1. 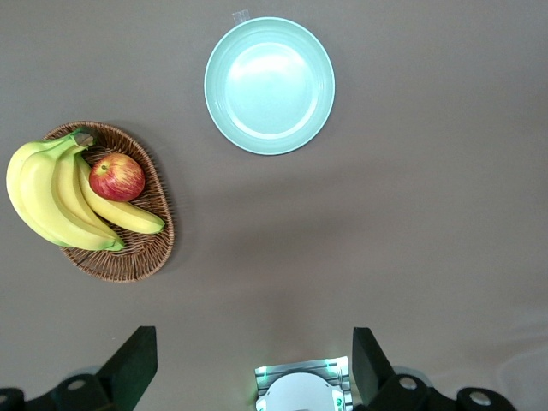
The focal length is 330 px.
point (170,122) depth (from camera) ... 0.534m
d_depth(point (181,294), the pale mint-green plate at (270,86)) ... 0.112m
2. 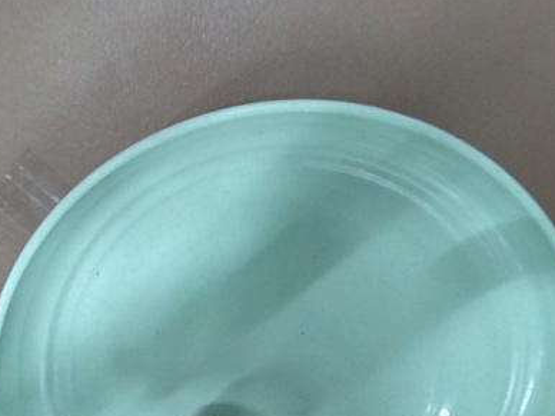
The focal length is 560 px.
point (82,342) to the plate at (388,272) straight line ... 0.107m
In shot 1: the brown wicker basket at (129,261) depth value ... 0.589m
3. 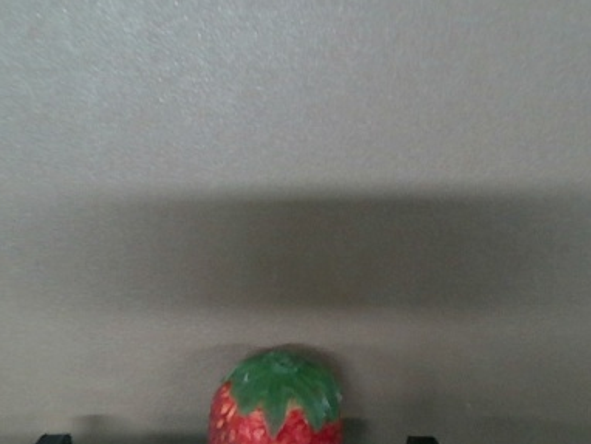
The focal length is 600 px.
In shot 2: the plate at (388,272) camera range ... 0.190m
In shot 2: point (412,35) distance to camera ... 0.182m
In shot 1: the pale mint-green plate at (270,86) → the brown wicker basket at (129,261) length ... 0.387m
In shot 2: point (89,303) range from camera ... 0.181m
